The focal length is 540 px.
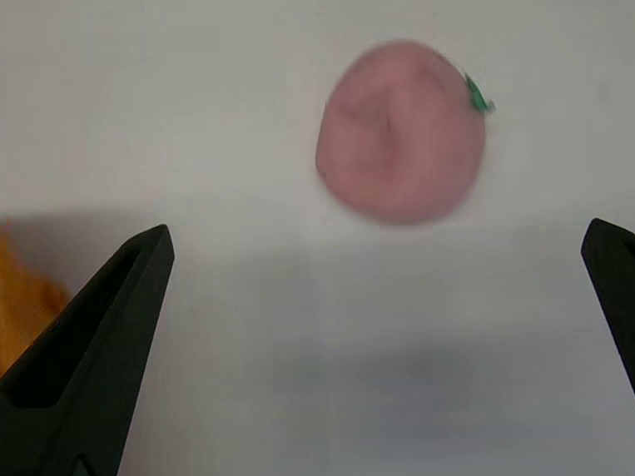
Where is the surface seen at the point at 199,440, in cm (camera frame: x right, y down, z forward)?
(-5.7, 9.8, 24.9)

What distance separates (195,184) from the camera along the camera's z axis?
0.812 ft

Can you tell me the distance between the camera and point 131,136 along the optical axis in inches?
9.59

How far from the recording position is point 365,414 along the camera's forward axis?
0.259 meters

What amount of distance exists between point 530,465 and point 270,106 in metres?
0.221

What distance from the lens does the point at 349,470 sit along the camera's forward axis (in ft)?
0.847

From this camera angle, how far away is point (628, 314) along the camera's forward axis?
0.108m

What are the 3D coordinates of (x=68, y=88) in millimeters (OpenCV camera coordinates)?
(-114, -69, 240)

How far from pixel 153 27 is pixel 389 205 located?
13.6cm

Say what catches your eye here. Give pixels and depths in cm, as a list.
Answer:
- peach (401, 133): 25.5 cm

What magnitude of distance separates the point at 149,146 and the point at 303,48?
0.276 feet

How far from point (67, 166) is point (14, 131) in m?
0.030

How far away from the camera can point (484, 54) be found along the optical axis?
263 millimetres

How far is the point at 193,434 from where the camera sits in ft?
0.817

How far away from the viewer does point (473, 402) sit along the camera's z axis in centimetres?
26.5
